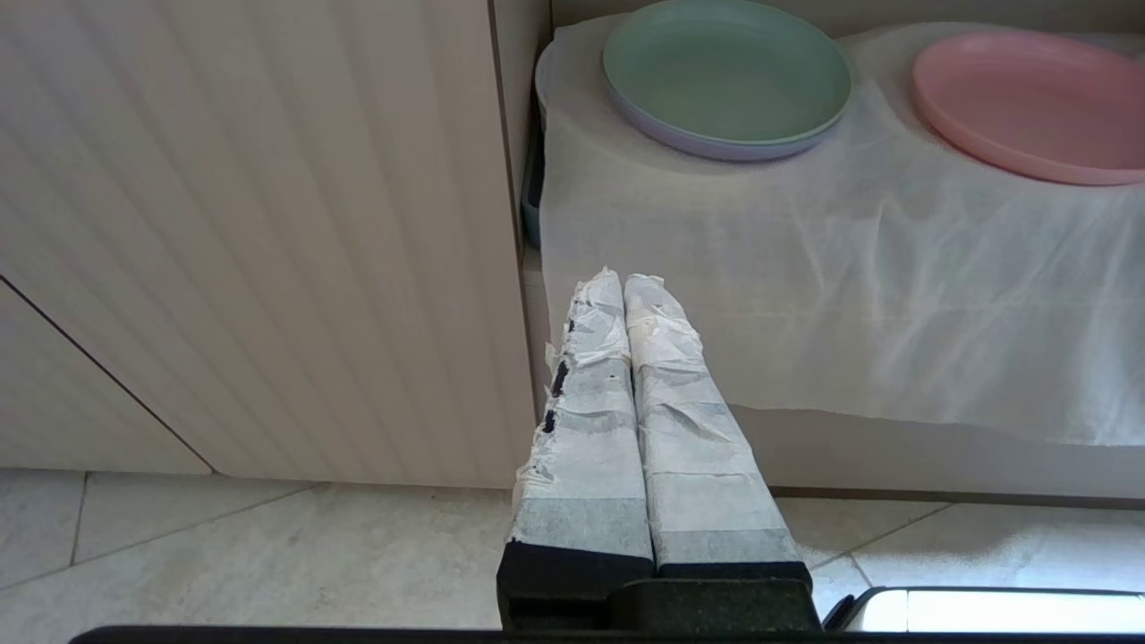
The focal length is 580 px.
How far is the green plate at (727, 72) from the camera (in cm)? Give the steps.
Real size ≈ 19.0 cm
Edge pixels: (606, 72), (850, 72)
Size in the image = 850 − 606 = 244 px
Distance = focal length × real size / size in the image = 580 × 19.0 / 244 = 45.2 cm
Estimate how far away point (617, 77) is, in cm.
44.4
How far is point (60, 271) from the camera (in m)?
0.413
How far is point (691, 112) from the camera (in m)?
0.437
